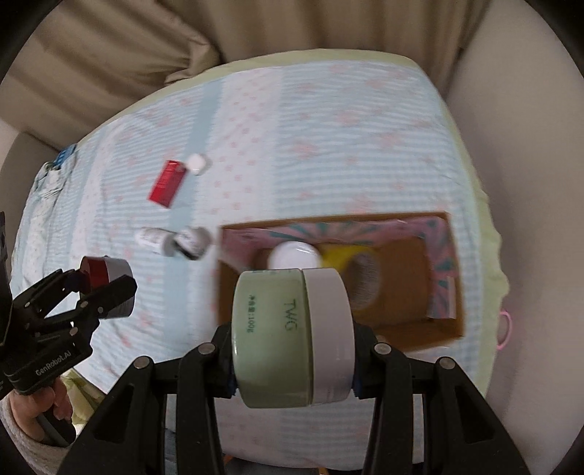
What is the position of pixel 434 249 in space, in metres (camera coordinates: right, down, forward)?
(0.206, 0.000, 0.278)

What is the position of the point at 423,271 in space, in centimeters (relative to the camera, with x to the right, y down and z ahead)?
(20.7, 3.5, 30.9)

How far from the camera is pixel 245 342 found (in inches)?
2.74

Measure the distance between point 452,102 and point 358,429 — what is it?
0.958m

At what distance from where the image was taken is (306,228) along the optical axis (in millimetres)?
289

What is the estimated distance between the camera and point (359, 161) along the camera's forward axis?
369 millimetres

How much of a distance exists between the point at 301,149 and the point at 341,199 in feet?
0.426

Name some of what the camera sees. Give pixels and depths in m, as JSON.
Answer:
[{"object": "white-lidded round jar", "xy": [294, 253], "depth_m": 0.305}, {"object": "white lid", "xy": [331, 339], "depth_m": 0.071}]

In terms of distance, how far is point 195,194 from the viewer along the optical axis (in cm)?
42.3

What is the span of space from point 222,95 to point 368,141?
404 millimetres

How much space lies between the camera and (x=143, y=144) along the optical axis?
0.498 metres

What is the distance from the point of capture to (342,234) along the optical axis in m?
0.302

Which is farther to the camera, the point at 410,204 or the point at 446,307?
the point at 410,204

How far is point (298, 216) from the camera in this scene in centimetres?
37.2

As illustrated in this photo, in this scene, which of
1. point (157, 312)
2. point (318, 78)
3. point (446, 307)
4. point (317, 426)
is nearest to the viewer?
point (446, 307)

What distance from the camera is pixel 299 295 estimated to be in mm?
81

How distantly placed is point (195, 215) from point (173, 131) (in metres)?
0.294

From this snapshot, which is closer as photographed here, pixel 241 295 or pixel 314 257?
pixel 241 295
